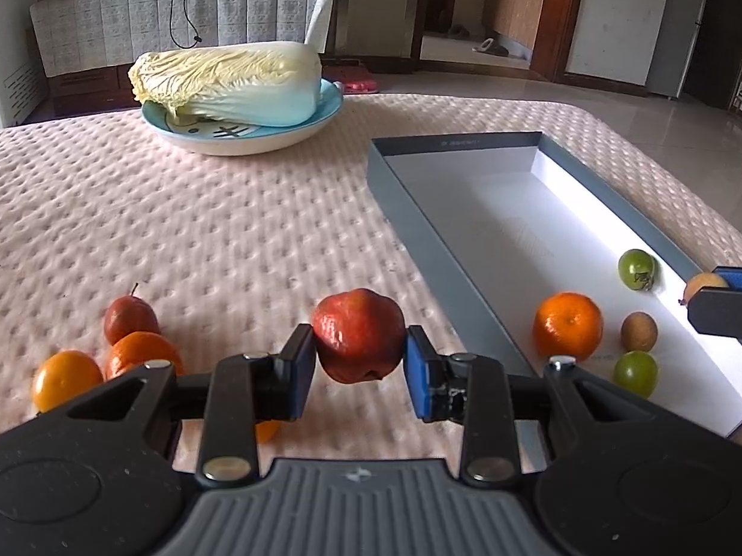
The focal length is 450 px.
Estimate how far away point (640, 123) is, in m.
2.19
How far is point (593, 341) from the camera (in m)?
0.21
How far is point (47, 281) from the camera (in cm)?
24.2
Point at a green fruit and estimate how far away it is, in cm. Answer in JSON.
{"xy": [636, 370], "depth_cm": 19.5}
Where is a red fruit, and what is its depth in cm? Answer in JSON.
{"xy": [359, 327], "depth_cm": 14.4}
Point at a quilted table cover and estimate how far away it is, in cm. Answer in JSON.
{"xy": [13, 235], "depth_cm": 27.1}
